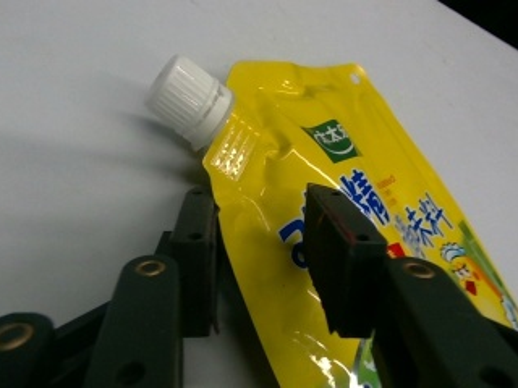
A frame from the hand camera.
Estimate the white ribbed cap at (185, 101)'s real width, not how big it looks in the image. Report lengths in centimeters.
2.0 cm
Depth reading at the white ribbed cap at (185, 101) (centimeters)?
8.9 cm
